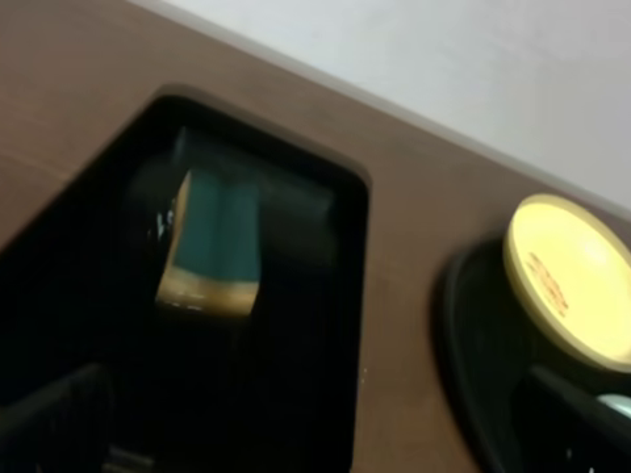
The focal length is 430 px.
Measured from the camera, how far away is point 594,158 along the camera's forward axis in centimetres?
61.9

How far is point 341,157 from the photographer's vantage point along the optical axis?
1.460ft

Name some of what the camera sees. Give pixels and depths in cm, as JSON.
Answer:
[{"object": "pale yellow round plate", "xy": [581, 284], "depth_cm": 43.4}, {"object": "small rectangular black tray", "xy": [36, 315], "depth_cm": 21.7}, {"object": "large round glossy black tray", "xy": [477, 355], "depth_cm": 32.5}]

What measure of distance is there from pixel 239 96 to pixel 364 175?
0.505 ft

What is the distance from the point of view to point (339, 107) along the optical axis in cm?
52.4

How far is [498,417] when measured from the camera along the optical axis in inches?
11.47

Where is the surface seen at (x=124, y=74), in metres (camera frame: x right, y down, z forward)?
(-0.176, -0.149, 0.390)

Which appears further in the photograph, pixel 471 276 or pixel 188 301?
pixel 471 276

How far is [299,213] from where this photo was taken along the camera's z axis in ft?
1.167

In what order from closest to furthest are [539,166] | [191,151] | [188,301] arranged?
1. [188,301]
2. [191,151]
3. [539,166]

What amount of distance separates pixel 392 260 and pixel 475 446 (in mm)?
152

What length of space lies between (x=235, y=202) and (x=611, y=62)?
20.58 inches

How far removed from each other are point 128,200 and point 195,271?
90 mm

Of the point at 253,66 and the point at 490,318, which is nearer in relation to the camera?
the point at 490,318

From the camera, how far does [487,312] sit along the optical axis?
0.363 meters

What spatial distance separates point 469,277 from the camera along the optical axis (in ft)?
1.264

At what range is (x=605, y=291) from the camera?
17.35 inches

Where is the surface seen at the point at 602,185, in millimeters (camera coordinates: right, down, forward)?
(440, -78, 650)
